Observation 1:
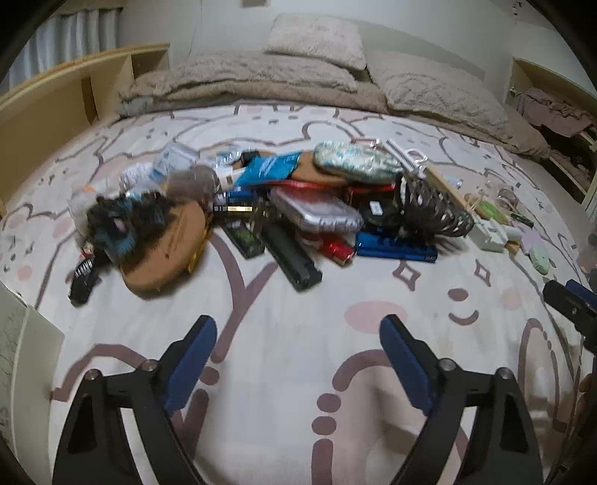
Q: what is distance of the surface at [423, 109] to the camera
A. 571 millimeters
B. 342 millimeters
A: A
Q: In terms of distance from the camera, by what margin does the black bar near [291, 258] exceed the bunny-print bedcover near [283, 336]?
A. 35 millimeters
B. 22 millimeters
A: A
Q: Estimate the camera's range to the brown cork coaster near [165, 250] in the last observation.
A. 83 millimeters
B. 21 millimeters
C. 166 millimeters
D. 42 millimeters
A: C
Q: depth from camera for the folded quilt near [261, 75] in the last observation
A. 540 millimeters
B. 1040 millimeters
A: A
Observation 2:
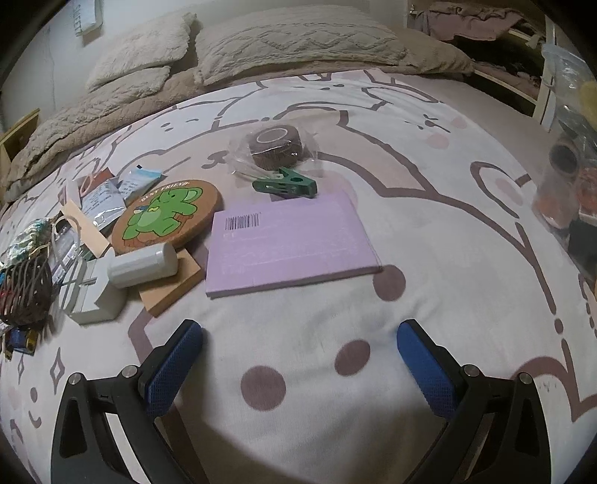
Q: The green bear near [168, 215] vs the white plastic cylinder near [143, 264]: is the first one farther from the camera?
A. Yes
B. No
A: A
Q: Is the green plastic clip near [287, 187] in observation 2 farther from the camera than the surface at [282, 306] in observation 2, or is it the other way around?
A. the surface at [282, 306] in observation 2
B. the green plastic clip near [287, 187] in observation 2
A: B
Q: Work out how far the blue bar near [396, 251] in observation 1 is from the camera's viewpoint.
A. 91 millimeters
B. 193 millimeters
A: B
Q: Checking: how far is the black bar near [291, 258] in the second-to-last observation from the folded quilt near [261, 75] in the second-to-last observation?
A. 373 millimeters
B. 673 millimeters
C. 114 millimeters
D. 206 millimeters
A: B
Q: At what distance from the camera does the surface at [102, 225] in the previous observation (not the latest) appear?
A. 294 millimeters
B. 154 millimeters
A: B
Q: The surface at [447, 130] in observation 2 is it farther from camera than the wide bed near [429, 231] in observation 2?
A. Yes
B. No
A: A
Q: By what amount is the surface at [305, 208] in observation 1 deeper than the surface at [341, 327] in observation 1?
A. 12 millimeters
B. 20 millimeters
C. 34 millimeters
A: C
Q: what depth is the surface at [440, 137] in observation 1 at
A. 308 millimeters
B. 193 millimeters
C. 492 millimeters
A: C
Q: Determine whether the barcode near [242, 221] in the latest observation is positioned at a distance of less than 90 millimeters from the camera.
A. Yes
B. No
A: B
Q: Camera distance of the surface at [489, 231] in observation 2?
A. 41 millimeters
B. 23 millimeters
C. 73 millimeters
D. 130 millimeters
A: D
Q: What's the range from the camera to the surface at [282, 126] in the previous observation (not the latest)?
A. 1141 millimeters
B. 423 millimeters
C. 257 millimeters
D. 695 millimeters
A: B
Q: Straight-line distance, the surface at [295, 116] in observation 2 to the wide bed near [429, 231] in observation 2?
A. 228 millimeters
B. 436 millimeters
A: A
